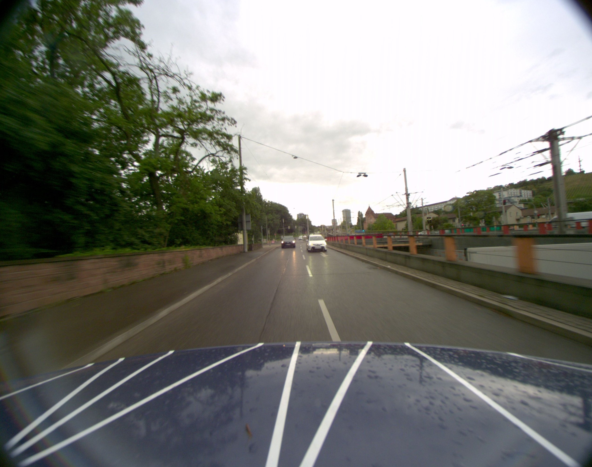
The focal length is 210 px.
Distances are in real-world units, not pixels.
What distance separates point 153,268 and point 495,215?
97.3m

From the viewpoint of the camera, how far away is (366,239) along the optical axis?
3394 centimetres

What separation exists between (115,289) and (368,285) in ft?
28.0

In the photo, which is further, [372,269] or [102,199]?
[372,269]

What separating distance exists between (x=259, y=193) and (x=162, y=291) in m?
75.8

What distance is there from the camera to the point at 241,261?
45.5 ft

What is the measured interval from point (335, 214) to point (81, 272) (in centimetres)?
4491

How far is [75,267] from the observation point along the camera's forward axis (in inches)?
214

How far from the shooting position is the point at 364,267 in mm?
11915

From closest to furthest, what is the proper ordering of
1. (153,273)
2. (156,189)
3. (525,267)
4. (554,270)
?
(525,267), (554,270), (153,273), (156,189)

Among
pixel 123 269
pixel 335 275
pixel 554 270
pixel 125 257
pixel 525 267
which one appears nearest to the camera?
pixel 525 267

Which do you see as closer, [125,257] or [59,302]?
[59,302]

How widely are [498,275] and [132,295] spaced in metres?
11.0

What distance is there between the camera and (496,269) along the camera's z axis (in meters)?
6.18

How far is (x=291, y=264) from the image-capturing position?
12.1 meters

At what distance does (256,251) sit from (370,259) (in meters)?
12.9

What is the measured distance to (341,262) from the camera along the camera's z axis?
15350 millimetres

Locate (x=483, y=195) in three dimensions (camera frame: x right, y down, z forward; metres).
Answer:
(65.66, -13.02, 72.98)

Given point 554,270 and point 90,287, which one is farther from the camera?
point 90,287

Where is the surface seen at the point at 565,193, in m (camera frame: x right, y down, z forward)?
(18.33, -2.73, 14.15)

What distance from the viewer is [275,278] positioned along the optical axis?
8435mm

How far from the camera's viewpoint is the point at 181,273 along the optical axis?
395 inches

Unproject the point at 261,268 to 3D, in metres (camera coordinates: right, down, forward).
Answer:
(-1.80, 1.86, 11.30)
